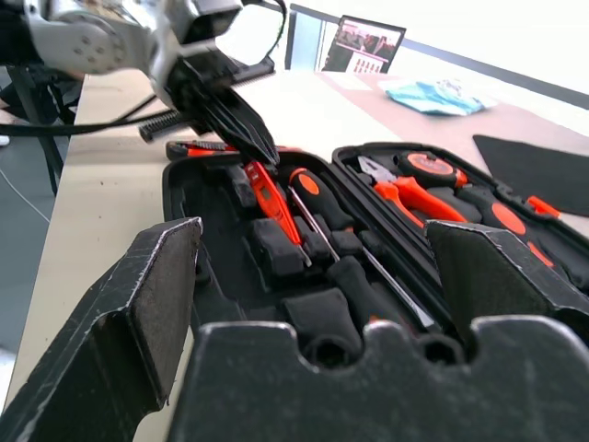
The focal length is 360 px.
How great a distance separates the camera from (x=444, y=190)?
32.3 cm

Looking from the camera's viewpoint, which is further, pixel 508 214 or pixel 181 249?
pixel 508 214

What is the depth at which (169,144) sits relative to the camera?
339mm

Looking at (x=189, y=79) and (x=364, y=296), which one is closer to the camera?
(x=364, y=296)

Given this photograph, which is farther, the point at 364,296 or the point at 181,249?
the point at 364,296

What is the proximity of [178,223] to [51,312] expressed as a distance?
161mm

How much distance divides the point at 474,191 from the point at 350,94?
37.8cm

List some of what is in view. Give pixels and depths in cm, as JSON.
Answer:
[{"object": "black-and-orange utility knife", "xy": [198, 147], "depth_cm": 33.6}]

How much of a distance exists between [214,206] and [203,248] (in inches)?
2.13

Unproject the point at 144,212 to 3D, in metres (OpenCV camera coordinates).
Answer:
(-0.116, -0.004, 0.282)

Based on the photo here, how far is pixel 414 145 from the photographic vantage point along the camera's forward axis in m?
0.390

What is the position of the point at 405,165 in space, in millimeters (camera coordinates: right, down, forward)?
(108, -50, 349)

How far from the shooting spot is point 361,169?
1.170 ft

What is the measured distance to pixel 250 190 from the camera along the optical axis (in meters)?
0.286

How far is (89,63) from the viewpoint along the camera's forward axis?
299 millimetres

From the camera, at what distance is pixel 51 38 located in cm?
28.1

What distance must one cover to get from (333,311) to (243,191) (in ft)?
0.423

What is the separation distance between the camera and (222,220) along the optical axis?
0.272 m
